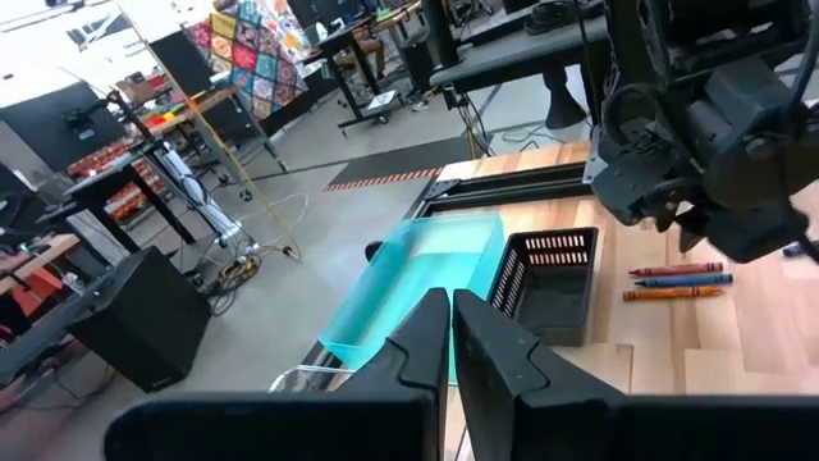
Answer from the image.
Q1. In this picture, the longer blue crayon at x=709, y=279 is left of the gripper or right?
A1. right

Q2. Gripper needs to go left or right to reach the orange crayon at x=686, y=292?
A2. right

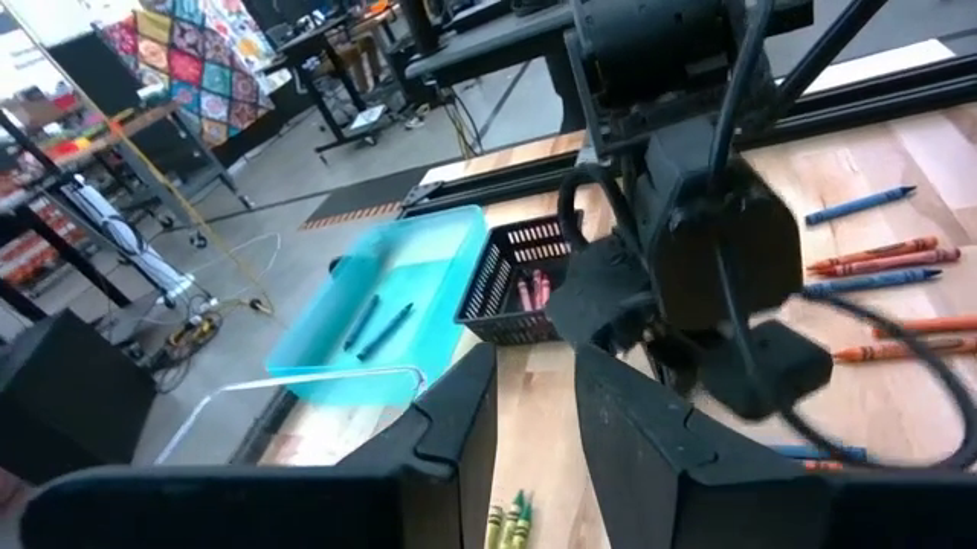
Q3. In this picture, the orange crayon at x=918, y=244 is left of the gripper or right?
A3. right

